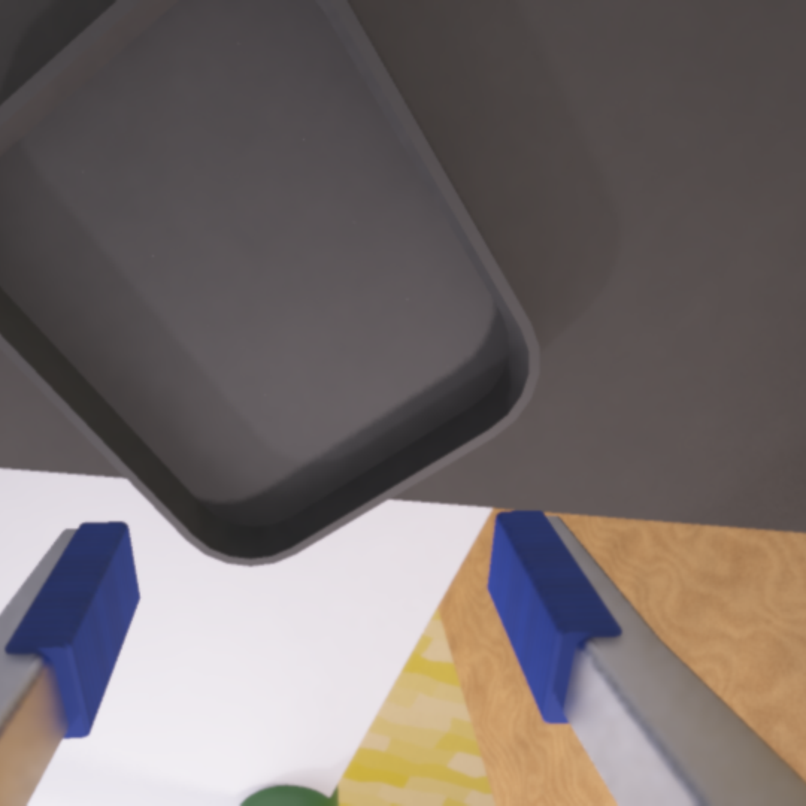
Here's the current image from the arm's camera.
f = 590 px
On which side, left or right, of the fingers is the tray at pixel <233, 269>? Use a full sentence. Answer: The lateral correction needed for the tray at pixel <233, 269> is to the left.
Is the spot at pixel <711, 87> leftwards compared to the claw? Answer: no
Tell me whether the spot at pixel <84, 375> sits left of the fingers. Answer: yes
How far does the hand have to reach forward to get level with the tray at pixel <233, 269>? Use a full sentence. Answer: The along-axis distance from the fingertips to the tray at pixel <233, 269> works out to 0.234 meters.
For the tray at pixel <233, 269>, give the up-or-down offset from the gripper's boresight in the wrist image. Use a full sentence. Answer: In the wrist camera image, the vertical offset of the tray at pixel <233, 269> from the gripper's pointing line is 0.010 meters up.
